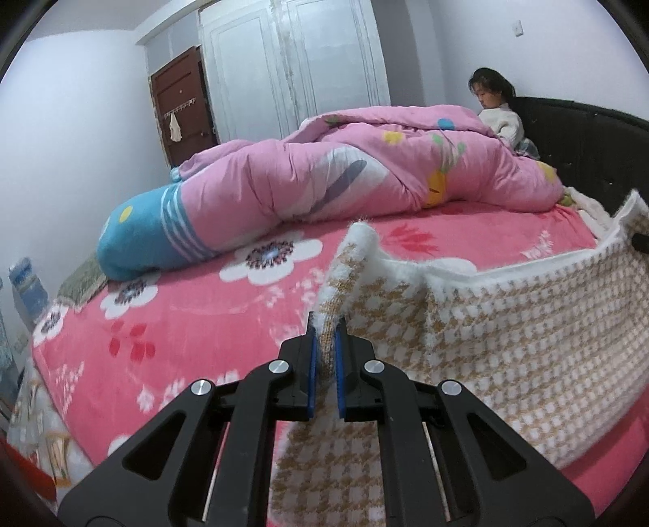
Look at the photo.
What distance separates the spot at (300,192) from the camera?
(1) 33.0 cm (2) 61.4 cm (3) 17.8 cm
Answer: (2)
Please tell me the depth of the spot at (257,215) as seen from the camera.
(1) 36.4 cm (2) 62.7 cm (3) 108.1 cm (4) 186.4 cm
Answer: (2)
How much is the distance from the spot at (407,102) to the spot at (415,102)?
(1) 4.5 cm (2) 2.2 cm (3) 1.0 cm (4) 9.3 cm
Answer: (4)
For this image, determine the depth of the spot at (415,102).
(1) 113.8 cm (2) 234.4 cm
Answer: (2)
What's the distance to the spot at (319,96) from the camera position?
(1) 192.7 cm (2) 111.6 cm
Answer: (1)
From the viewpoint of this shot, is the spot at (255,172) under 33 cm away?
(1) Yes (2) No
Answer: (2)
